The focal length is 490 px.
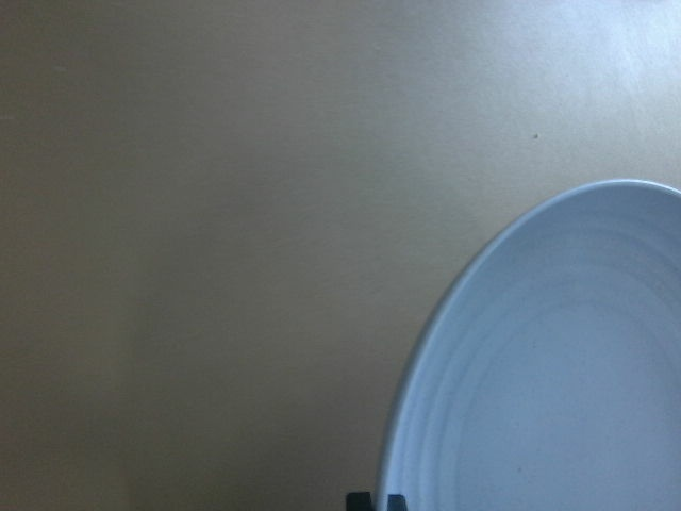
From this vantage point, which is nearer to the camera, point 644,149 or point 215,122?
point 215,122

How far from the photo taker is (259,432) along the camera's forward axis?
0.705 feet

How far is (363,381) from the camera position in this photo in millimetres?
242

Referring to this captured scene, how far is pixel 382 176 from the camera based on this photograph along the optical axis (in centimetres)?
25.7

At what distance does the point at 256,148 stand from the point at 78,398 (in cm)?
12.6

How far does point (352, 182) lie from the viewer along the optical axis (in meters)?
0.247

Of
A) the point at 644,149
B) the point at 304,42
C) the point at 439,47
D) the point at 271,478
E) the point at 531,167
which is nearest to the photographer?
the point at 271,478

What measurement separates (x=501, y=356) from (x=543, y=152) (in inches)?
7.11

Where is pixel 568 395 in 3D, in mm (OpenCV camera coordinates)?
(92, 55, 200)

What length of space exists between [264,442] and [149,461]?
47mm

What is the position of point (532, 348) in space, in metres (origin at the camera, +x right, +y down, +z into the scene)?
(0.075, 0.035, 0.195)

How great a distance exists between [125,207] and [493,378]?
159 mm

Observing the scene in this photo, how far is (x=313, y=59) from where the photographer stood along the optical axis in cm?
24.5

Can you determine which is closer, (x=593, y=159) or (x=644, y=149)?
(x=593, y=159)

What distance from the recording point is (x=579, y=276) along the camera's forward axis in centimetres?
20.0

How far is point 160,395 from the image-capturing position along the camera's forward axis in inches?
7.76

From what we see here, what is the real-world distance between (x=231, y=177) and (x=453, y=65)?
0.155m

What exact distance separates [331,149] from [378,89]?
1.85 inches

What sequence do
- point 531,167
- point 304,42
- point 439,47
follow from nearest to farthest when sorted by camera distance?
point 304,42 < point 439,47 < point 531,167

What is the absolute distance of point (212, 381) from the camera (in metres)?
0.207

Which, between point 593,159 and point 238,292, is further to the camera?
point 593,159

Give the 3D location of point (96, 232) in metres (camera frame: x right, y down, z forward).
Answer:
(-0.095, -0.010, 0.192)

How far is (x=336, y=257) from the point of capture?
0.239m
